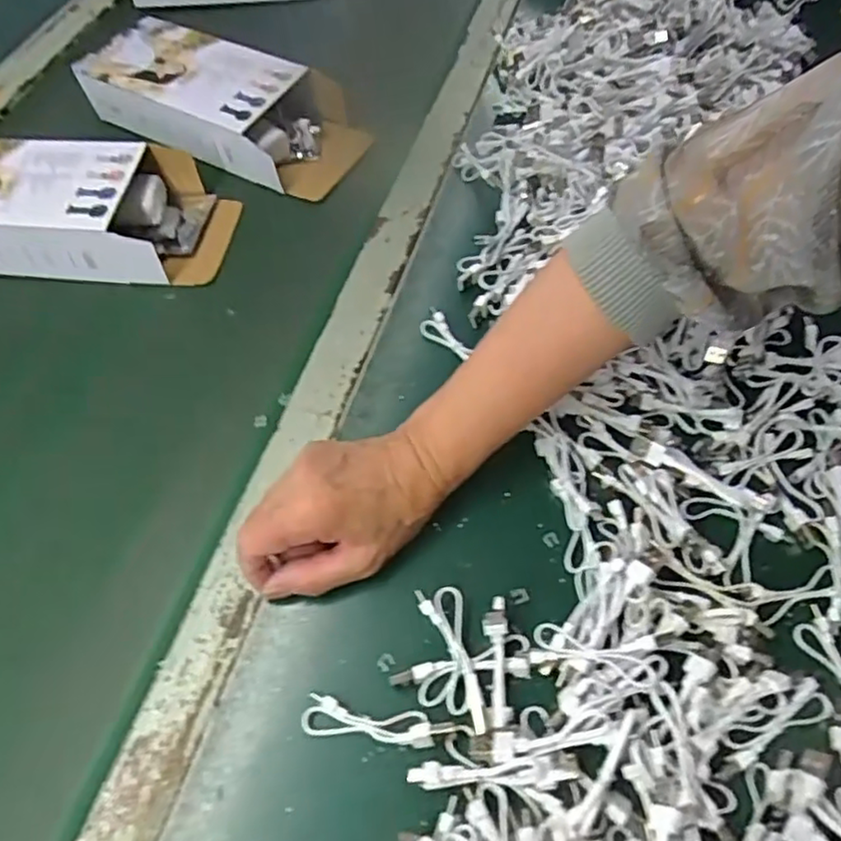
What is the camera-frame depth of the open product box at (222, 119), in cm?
60.0
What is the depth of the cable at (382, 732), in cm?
33.9
